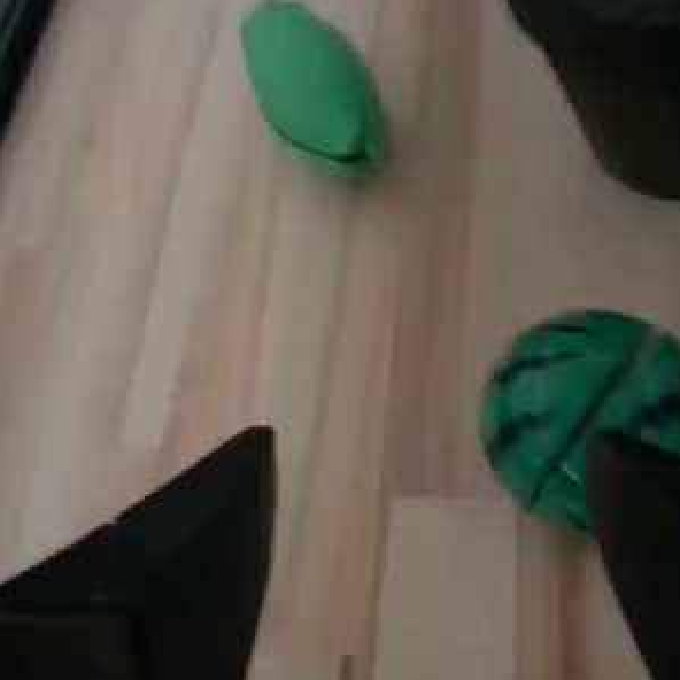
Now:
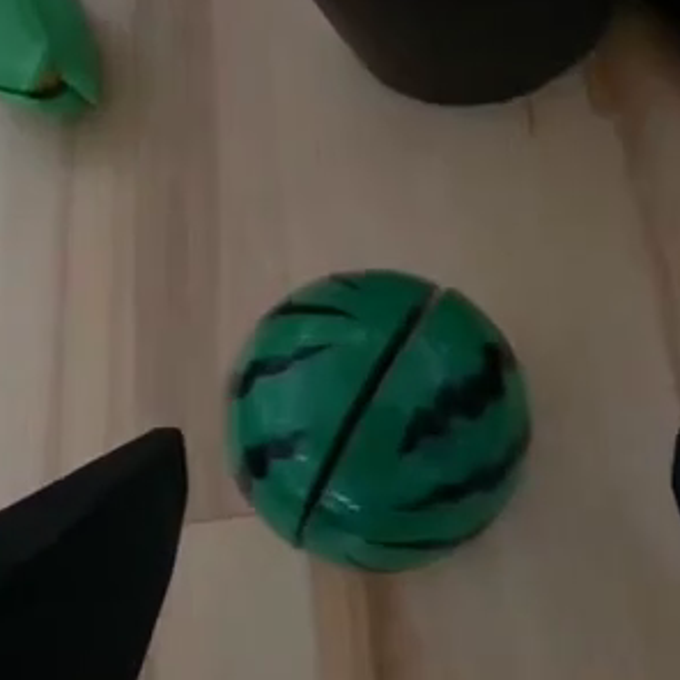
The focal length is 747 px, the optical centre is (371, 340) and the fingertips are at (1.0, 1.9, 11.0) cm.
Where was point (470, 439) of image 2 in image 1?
out of view
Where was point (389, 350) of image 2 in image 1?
[619, 366]
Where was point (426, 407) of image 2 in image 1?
[647, 407]
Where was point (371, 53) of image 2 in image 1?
[608, 154]
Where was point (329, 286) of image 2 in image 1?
[577, 314]
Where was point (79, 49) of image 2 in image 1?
[375, 126]
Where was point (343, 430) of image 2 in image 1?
[582, 418]
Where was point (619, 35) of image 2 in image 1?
out of view
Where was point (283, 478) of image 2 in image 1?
[526, 452]
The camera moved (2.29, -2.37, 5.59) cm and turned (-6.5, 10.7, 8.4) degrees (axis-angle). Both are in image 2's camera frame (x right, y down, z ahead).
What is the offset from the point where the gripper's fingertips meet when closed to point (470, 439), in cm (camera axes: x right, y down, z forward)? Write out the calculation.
In image 1: out of view, so can't triangulate
Depth ~ 13.4 cm
Right of the camera = (x - centre x) * depth / focal length = (470 - 371) * 13.4 / 747 = 1.8 cm
Down from the camera = (y - centre y) * depth / focal length = (439 - 340) * 13.4 / 747 = 1.8 cm
From the fingertips = (right, down, depth) - fingertips = (1.8, 1.8, 13.4) - (1.0, 1.9, 11.0) = (0.8, -0.1, 2.4) cm
Between the fingers? no
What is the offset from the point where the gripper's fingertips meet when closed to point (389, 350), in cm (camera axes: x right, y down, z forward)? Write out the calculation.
In image 1: (619, 366)
Lens distortion: small
Corrected for the turn = (619, 366) rotated by (6.5, -10.7, -8.4) degrees = (468, 257)
Shift in y = 257 - 350 = -93 px
Pixels from centre = 257 - 340 = -83 px
Depth = (focal length * move down - pixels from centre * move ahead) / shift = (747 * (-2.37) - (-83) * 5.59) / (-93) = (-1770.39 - (-463.97)) / (-93) = -1306.42 / (-93) = 14.0 cm
Right of the camera = (x - centre x) * depth / focal length = (389 - 371) * 14.0 / 747 = 0.3 cm
Down from the camera = (y - centre y) * depth / focal length = (350 - 340) * 14.0 / 747 = 0.2 cm
From the fingertips = (right, down, depth) - fingertips = (0.3, 0.2, 14.0) - (1.0, 1.9, 11.0) = (-0.7, -1.7, 3.0) cm
Between the fingers? no
